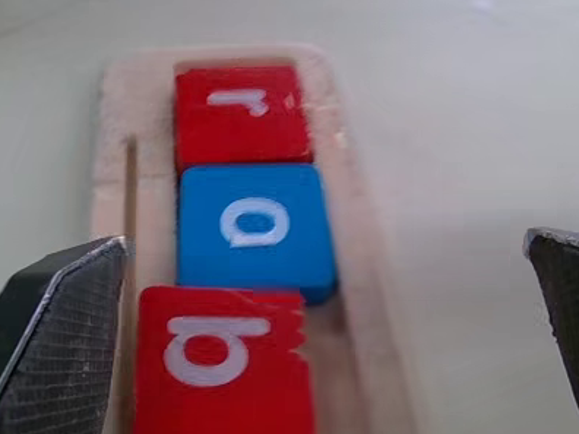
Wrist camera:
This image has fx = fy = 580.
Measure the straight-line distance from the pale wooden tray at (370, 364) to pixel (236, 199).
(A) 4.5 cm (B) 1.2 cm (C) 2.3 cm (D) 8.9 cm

A

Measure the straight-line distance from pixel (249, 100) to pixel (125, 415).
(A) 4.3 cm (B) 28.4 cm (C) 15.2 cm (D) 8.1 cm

D

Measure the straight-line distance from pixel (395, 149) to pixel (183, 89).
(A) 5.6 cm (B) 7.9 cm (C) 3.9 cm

A

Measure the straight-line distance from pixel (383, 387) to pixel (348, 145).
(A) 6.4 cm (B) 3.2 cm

A

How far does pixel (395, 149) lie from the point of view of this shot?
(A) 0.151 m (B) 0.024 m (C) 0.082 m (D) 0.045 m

A

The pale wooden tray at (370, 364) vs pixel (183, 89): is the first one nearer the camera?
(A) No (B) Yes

B

